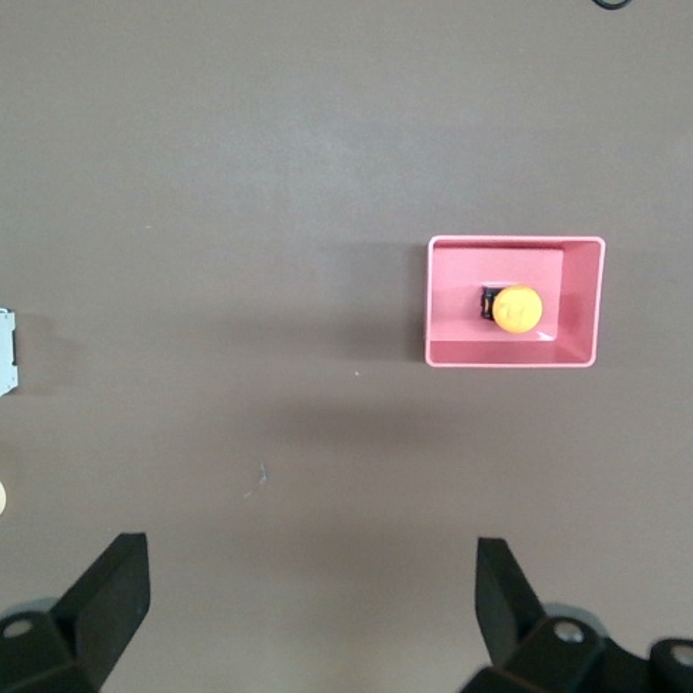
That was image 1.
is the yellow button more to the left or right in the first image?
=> right
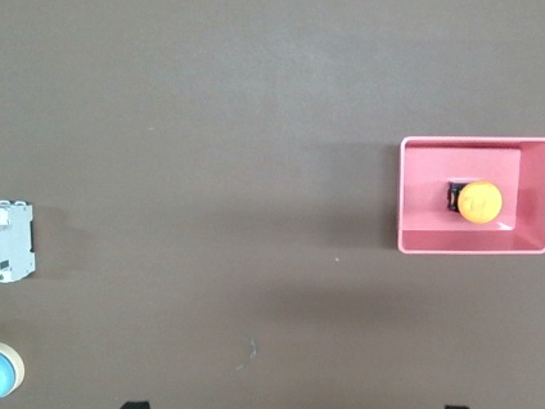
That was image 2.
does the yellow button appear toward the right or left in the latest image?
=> right
